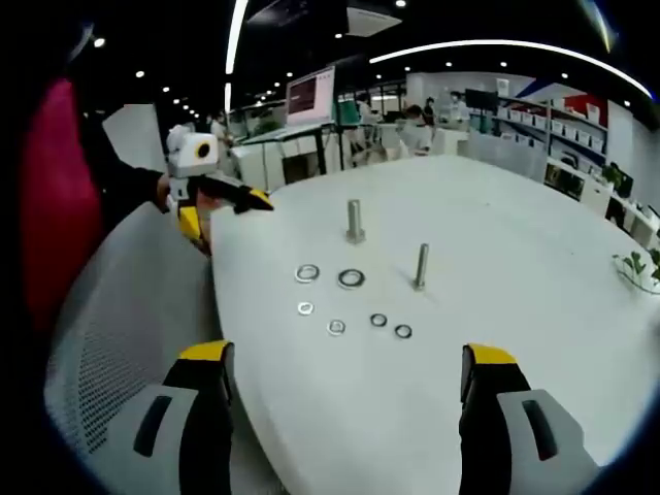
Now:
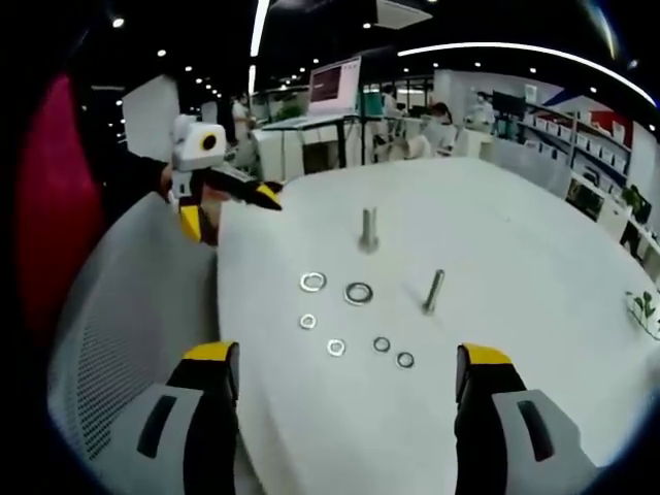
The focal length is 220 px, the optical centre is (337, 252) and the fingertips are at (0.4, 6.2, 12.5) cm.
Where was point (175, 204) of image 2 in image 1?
[174, 207]
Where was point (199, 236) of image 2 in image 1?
[198, 234]
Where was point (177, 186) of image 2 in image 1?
[175, 190]
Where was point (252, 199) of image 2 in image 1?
[245, 202]
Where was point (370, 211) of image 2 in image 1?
[355, 204]
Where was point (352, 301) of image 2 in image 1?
[346, 286]
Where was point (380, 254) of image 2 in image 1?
[367, 244]
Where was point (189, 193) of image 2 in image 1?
[186, 196]
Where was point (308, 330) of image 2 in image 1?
[306, 316]
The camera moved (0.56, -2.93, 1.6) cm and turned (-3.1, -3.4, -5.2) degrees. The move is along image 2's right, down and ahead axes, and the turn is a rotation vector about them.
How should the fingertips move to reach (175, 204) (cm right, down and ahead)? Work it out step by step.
Same point in image 1: (174, 207)
Lens distortion: too large to triangulate
Depth by eye ≈ 20.2 cm
Right of the camera ≈ -19.0 cm
Down from the camera ≈ -5.6 cm
Offset = (right, down, depth) - fingertips = (-19.0, -5.6, 20.2) - (0.4, 6.2, 12.5) = (-19.4, -11.8, 7.7) cm
Is that point where the fingertips would close? no
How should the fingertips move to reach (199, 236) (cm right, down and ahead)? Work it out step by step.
Same point in image 1: (198, 234)
Lens distortion: too large to triangulate
Depth by eye ≈ 19.8 cm
Right of the camera ≈ -14.5 cm
Down from the camera ≈ -1.6 cm
Offset = (right, down, depth) - fingertips = (-14.5, -1.6, 19.8) - (0.4, 6.2, 12.5) = (-14.9, -7.8, 7.3) cm
Is that point where the fingertips would close? no
